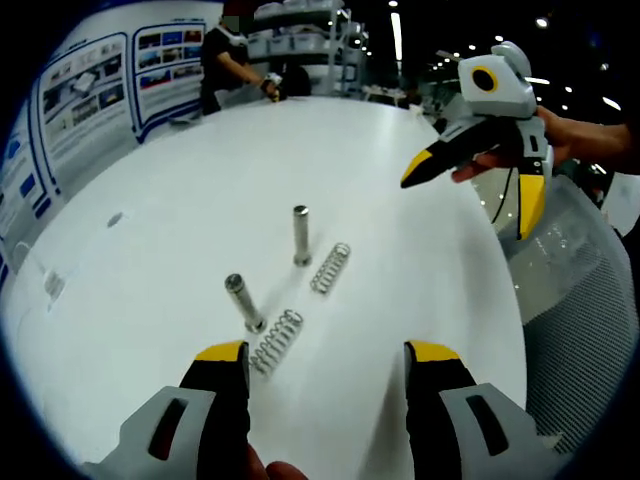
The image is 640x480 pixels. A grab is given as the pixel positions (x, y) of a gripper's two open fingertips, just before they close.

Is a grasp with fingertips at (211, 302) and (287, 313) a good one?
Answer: Yes

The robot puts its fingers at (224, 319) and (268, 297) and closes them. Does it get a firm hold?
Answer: Yes

